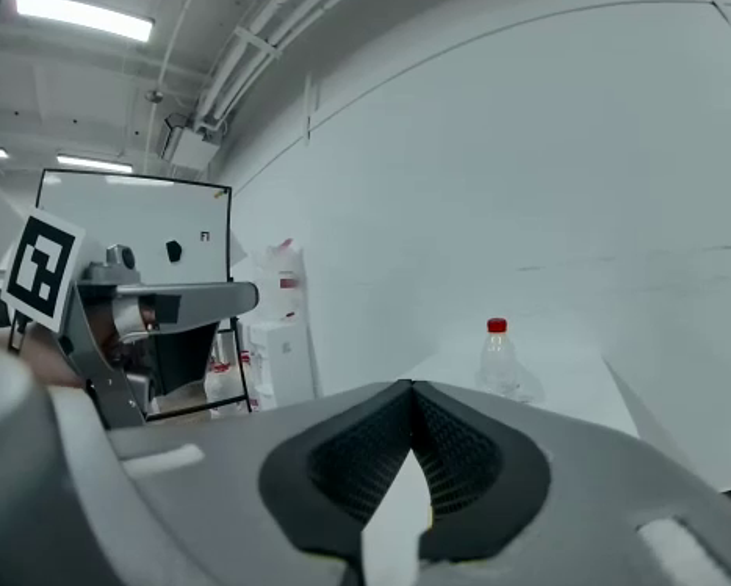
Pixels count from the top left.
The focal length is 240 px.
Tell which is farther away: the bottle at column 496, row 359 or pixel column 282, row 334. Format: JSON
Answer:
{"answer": "pixel column 282, row 334"}
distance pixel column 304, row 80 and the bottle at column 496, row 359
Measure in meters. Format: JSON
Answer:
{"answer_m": 2.224}
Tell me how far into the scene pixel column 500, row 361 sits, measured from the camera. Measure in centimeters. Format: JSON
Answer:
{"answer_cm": 32.5}
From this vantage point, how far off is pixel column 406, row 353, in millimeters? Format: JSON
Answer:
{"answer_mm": 1014}
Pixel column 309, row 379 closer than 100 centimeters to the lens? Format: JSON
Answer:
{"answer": false}
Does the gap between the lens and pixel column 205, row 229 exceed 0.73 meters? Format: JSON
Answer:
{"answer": true}
